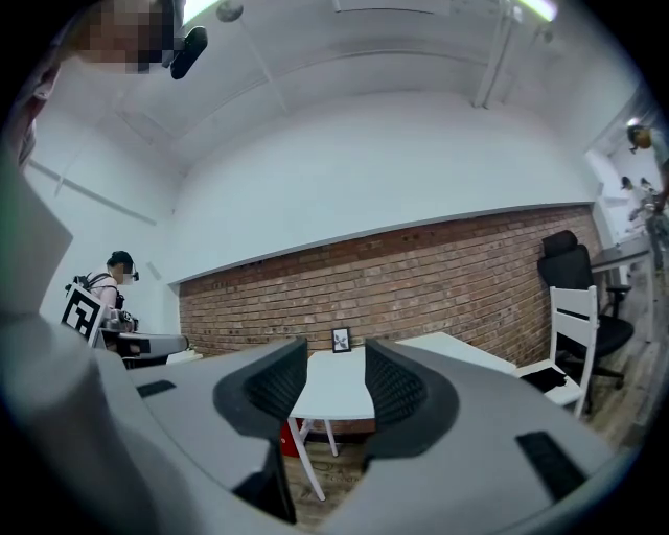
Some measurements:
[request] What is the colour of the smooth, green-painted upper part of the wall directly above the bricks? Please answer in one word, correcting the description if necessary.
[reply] White
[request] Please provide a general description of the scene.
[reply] The photo shows a wide, fisheye view of an indoor room with pale walls, a section of exposed brick and several pieces of furniture. A gripper with dark, textured fingers occupies the foreground. A person wearing a dark cap stands on the left, and part of another person is visible at the upper left.
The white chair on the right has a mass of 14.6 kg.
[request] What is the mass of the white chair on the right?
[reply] The mass of the white chair is 14.6 kg.
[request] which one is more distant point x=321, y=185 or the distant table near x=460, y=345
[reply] point x=321, y=185
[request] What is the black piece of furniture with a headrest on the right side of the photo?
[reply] It is an office chair.
